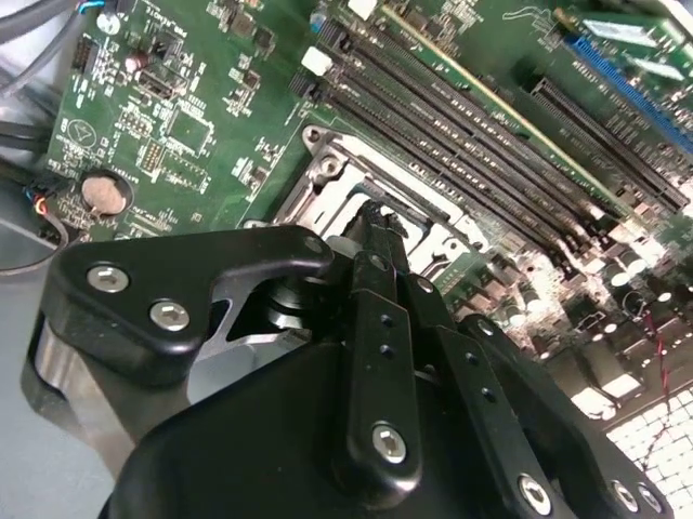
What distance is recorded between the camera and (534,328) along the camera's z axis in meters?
0.237

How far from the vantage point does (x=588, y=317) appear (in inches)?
8.53

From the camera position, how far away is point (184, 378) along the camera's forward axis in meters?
0.073

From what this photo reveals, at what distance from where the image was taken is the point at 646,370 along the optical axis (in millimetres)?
223

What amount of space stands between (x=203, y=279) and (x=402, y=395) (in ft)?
0.138

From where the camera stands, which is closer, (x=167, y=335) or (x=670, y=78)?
(x=167, y=335)

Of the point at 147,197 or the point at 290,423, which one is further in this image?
the point at 147,197

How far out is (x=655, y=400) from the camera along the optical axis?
0.213m

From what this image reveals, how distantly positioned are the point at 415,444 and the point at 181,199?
17.4 centimetres

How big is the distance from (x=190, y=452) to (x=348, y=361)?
0.032 m

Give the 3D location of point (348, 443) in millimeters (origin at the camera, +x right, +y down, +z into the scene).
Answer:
(1, 26, 60)

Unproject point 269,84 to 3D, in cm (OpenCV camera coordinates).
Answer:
(-3.0, -7.0, 17.2)

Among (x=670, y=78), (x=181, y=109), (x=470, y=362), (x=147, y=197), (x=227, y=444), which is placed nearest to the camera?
(x=227, y=444)

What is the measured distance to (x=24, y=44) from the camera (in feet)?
0.596

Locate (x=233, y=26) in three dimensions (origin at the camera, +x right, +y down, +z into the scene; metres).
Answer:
(-0.041, -0.086, 0.159)

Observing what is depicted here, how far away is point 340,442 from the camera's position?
0.206 ft

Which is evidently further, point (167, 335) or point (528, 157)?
point (528, 157)

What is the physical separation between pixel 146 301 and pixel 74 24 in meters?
0.120

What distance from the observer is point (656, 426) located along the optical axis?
0.683 feet

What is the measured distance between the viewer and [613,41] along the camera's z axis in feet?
0.410

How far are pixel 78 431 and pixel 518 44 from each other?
0.587ft

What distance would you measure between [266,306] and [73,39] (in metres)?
0.156

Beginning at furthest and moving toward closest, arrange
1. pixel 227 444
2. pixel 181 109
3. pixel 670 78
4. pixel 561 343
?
pixel 561 343
pixel 181 109
pixel 670 78
pixel 227 444
